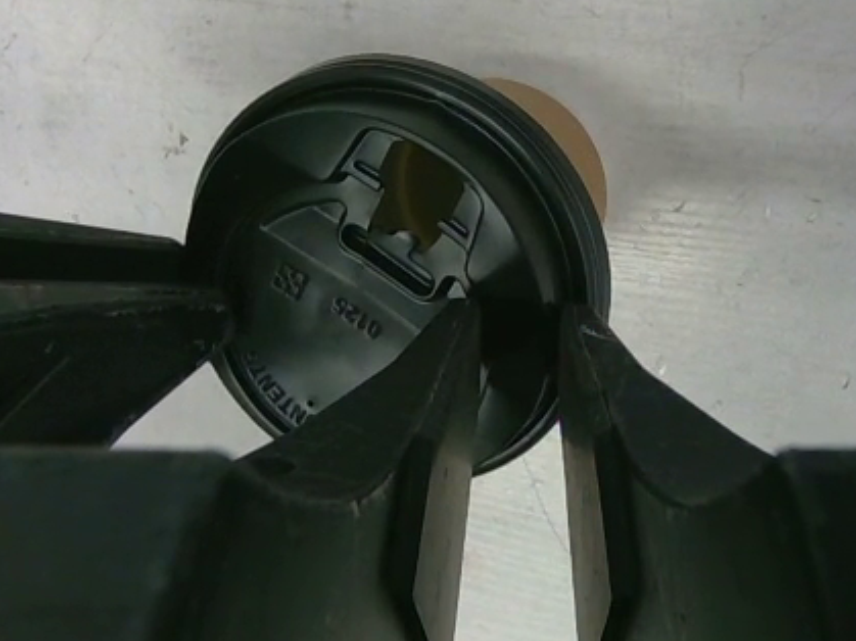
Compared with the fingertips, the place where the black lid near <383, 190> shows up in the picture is higher.
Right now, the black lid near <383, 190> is 3.4 cm from the gripper tips.
